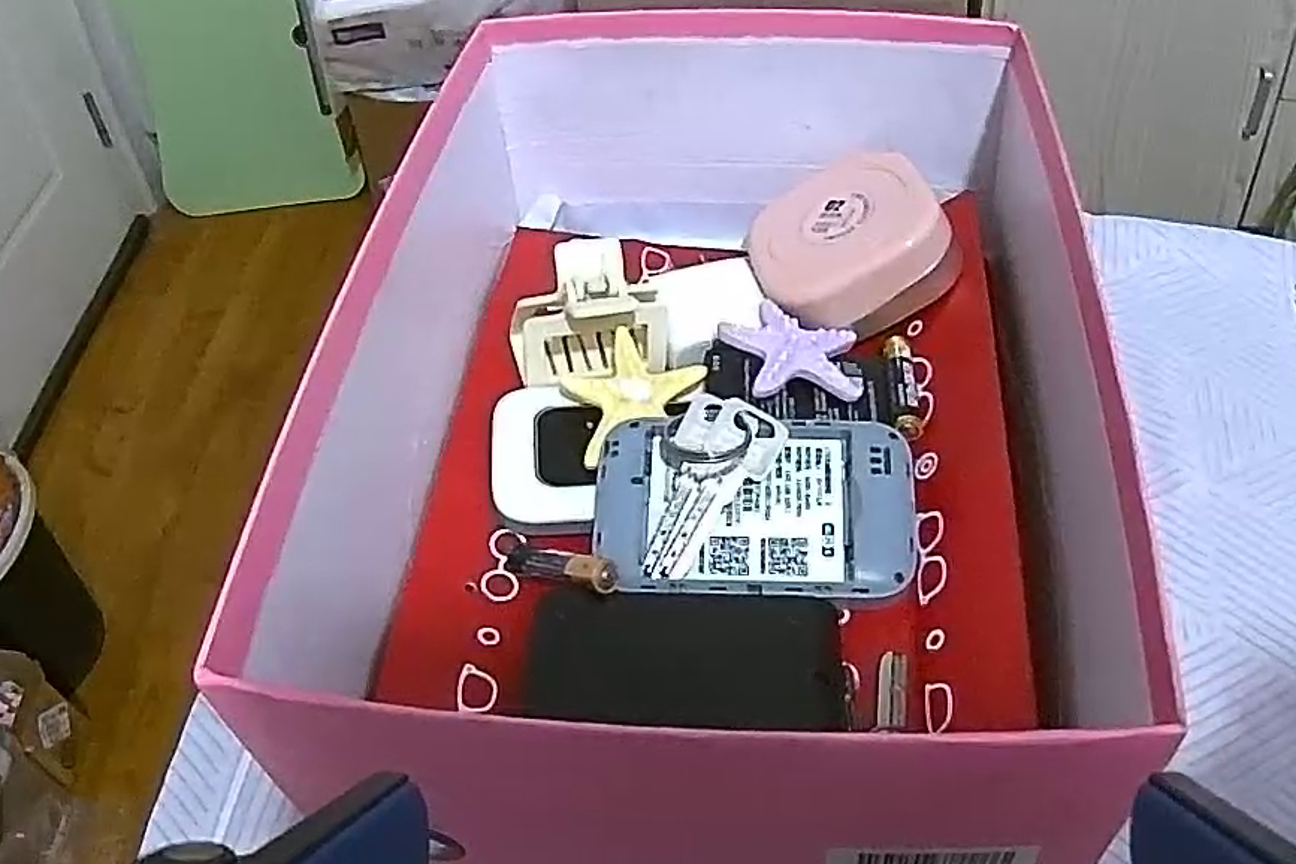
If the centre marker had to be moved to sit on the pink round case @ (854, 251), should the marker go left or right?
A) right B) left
A) right

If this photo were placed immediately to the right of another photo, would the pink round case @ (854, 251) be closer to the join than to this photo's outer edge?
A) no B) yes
A) no

